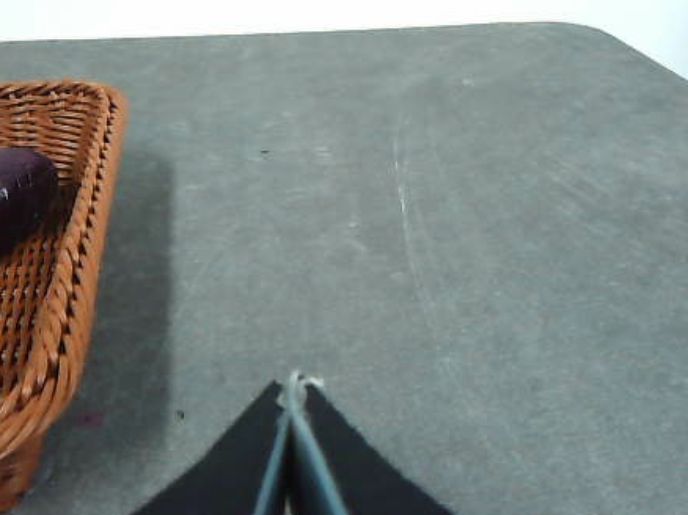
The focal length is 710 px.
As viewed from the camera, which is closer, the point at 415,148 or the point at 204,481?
the point at 204,481

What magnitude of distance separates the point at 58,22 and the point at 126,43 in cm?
6.6

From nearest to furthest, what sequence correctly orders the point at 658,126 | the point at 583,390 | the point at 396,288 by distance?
the point at 583,390 < the point at 396,288 < the point at 658,126

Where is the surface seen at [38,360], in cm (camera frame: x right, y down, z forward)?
(-9.3, 3.2, 21.2)

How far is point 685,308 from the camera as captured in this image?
361mm

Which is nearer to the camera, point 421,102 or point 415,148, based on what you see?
point 415,148

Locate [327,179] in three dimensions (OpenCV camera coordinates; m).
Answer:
(-0.011, -0.051, 0.462)

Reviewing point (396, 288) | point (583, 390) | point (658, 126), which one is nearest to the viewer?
point (583, 390)

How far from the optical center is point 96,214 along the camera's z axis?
0.965 ft

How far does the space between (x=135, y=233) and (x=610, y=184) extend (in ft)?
0.984

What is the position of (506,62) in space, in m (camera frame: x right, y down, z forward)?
(0.150, -0.182, 0.673)

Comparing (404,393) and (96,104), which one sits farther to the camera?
(96,104)

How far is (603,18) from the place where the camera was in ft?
2.537

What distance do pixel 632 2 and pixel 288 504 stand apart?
2.569 feet

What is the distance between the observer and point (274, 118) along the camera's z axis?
54.5cm

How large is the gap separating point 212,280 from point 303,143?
6.93 inches

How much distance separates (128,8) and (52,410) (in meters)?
0.575

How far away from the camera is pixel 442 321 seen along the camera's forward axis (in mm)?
345

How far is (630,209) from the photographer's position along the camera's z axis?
442 mm

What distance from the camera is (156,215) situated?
1.369ft

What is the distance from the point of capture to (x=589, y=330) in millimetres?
343

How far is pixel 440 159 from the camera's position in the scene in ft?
1.621

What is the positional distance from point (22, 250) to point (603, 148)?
0.388 metres
